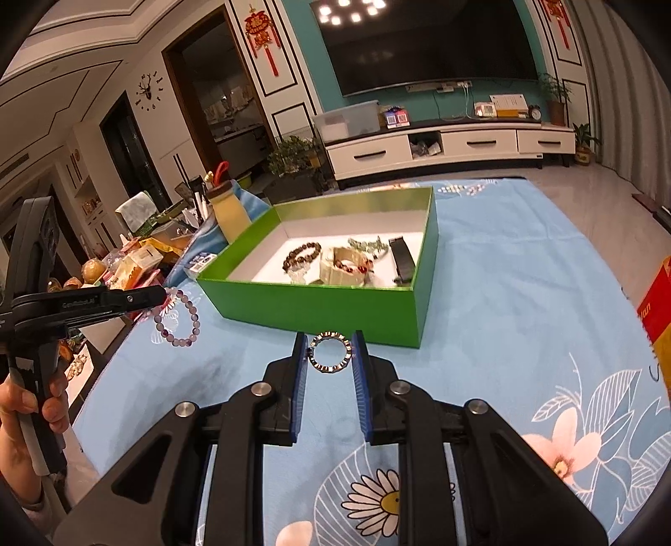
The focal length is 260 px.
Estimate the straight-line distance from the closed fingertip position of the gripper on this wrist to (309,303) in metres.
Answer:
0.109

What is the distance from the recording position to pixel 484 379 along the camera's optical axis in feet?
0.565

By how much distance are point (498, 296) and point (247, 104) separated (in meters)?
4.375

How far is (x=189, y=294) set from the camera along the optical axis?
436 millimetres

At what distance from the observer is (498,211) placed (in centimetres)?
35.3

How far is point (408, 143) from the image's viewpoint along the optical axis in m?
1.590

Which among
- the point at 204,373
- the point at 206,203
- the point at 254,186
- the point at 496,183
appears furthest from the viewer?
the point at 254,186

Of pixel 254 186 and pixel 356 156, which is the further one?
pixel 254 186

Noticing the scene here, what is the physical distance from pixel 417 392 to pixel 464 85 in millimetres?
2229

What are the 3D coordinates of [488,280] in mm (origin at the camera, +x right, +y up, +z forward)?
(176, -8, 252)

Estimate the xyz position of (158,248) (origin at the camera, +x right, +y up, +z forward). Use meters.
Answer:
(-0.395, 0.058, 0.493)

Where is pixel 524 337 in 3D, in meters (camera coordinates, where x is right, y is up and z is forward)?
(0.176, -0.059, 0.183)

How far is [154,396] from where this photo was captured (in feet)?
0.831

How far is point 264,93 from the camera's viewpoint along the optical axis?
5.877ft

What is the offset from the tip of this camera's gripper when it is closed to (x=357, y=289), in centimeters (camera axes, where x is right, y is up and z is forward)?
(1.9, 2.4, 6.9)

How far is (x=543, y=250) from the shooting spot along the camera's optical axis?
9.92 inches

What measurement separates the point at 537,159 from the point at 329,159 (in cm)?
166.1

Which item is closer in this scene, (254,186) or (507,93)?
(507,93)

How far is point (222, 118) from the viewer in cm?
342.1

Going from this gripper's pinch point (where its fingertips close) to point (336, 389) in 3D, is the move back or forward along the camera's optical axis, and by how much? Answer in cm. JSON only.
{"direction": "forward", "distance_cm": 8.3}

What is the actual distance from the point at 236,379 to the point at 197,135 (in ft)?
9.222

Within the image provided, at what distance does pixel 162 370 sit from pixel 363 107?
183.1 cm

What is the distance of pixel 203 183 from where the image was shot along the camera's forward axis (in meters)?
0.581

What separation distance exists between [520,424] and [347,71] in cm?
218.5

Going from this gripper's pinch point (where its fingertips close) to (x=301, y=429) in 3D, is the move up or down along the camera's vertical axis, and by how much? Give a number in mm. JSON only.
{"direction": "down", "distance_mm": 95}

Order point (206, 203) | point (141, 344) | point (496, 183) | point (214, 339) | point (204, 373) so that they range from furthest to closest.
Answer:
point (206, 203) → point (496, 183) → point (141, 344) → point (214, 339) → point (204, 373)
